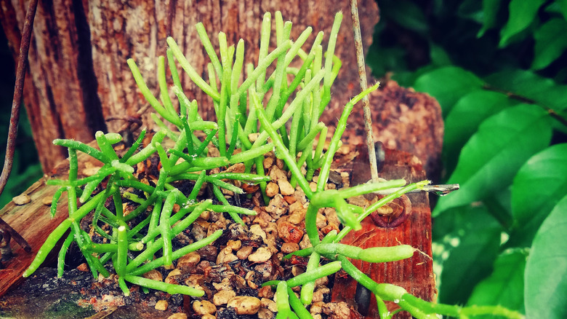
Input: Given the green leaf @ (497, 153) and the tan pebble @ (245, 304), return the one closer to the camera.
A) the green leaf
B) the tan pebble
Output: B
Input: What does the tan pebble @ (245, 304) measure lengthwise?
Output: 0.012 metres
